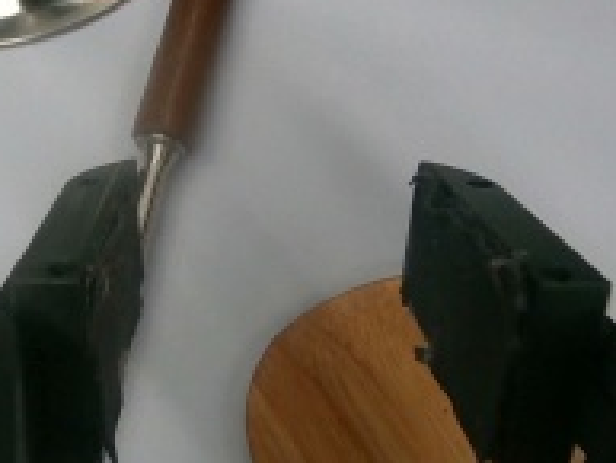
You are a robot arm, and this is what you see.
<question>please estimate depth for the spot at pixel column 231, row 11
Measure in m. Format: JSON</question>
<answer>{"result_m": 0.209}</answer>
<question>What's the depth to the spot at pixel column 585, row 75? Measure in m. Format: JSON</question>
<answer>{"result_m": 0.224}</answer>
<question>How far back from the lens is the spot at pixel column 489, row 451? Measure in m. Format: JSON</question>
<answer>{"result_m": 0.085}</answer>
